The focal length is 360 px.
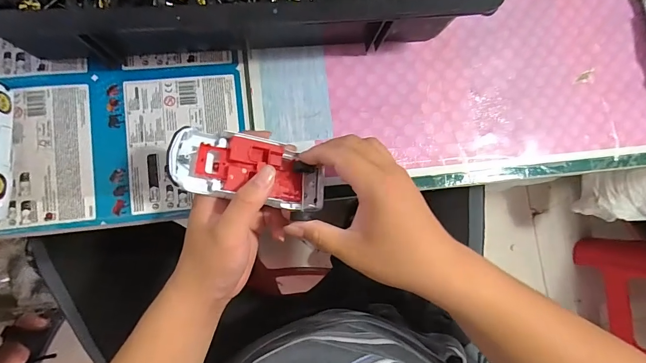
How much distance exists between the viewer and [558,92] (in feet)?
1.309

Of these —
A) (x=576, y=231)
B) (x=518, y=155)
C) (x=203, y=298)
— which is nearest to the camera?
(x=203, y=298)

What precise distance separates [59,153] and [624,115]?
600 millimetres

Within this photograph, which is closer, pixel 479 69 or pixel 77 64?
pixel 77 64

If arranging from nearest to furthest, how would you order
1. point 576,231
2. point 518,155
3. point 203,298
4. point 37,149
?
point 203,298 < point 37,149 < point 518,155 < point 576,231

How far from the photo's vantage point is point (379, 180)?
0.261m

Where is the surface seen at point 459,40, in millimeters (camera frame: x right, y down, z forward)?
(151, -157, 395)

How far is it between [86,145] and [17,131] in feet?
0.204

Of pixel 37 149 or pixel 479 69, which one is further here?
pixel 479 69

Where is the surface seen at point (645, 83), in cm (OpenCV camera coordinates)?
(37.8, -11.6, 41.6)

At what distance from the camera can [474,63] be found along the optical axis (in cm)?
39.3

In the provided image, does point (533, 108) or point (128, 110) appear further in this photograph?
point (533, 108)

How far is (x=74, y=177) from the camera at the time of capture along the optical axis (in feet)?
1.118

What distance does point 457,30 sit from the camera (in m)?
0.396

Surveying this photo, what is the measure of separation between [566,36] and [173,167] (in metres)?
0.444

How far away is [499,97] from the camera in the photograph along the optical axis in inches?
15.50

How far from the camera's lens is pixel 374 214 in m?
0.262

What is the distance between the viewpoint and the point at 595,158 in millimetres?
396

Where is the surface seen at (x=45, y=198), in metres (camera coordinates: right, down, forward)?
(-0.262, 0.017, 0.335)

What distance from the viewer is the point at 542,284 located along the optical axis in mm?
1108

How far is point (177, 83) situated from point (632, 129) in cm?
50.7

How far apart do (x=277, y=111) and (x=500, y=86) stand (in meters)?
0.249

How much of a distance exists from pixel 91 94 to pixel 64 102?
0.026 metres
